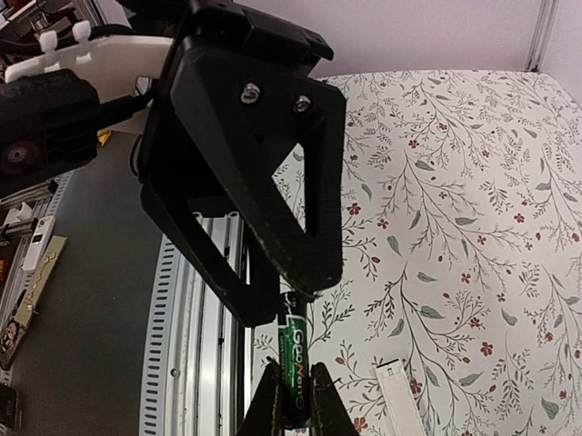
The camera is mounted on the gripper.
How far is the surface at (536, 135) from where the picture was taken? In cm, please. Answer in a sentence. The surface at (536, 135) lies at roughly 43.7 cm from the camera.
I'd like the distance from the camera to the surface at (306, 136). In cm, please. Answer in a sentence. The distance between the lens and the surface at (306, 136) is 12.0 cm.
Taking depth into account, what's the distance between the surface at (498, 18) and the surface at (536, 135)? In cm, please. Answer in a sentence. The vector from the surface at (498, 18) to the surface at (536, 135) has a length of 31.7 cm.
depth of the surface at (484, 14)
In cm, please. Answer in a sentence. The surface at (484, 14) lies at roughly 50.5 cm from the camera.
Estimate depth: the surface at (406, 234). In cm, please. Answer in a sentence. The estimated depth of the surface at (406, 234) from the camera is 38.8 cm.
